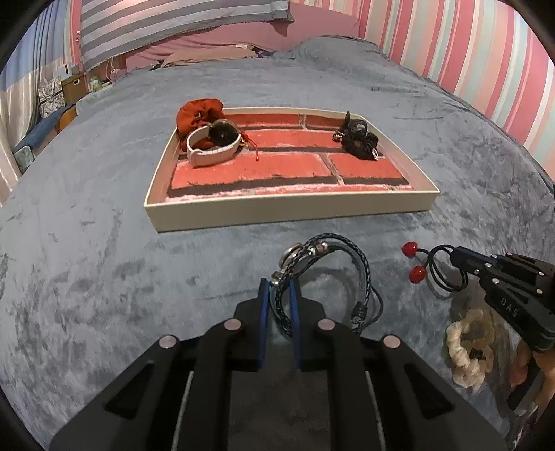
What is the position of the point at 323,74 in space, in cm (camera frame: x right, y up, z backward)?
(21.4, 71.7, -80.1)

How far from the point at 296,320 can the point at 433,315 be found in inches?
6.17

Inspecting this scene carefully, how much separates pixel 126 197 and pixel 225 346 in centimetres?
22.8

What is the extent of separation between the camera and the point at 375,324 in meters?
0.140

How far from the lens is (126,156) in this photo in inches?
10.39

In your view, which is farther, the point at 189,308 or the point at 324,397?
the point at 189,308

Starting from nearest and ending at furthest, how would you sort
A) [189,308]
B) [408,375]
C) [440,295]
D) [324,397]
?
[408,375], [324,397], [189,308], [440,295]

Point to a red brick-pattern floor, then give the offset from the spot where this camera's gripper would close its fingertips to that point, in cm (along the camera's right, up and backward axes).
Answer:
[277, 166], offset (-0.1, 11.0, -12.8)

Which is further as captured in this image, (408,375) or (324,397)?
(324,397)

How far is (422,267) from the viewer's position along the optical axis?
0.167 m

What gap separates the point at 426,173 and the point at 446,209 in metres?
0.089

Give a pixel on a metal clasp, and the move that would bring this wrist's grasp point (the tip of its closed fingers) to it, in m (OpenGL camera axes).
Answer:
(291,255), offset (0.008, 0.018, -0.001)

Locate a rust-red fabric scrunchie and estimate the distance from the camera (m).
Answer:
(197, 113), 0.256 m

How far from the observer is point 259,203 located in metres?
0.174

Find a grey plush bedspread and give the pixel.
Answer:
[86, 263]

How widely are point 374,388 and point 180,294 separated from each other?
0.141 m

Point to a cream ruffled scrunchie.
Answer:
(468, 350)

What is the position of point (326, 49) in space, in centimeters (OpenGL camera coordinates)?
(31.7, 116.9, -101.4)

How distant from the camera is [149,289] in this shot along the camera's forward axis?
14.3 centimetres

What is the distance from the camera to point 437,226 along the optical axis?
223 mm

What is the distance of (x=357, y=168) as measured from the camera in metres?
0.279

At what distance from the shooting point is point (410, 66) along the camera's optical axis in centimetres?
94.1
